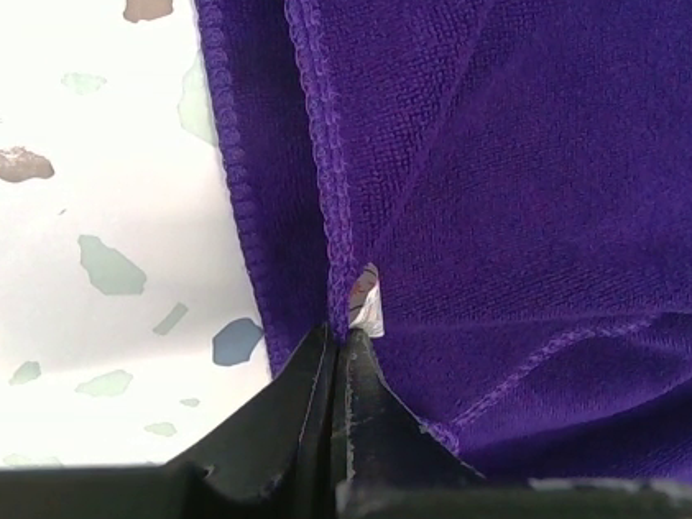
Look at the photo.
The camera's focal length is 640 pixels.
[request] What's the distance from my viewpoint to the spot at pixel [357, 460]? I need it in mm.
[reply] Along the camera's viewing axis, the spot at pixel [357, 460] is 76 millimetres out.
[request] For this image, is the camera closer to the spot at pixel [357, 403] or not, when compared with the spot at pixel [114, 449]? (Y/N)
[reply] Y
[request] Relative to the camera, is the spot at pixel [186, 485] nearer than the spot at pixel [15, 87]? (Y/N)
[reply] Y
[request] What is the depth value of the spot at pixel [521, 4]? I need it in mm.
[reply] Relative to the camera, the spot at pixel [521, 4] sits at a depth of 144 millimetres.
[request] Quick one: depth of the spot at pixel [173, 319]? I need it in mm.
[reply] Along the camera's viewing axis, the spot at pixel [173, 319] is 165 millimetres out.
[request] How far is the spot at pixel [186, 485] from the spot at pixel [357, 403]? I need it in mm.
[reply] The distance separating the spot at pixel [186, 485] and the spot at pixel [357, 403] is roughly 61 millimetres.
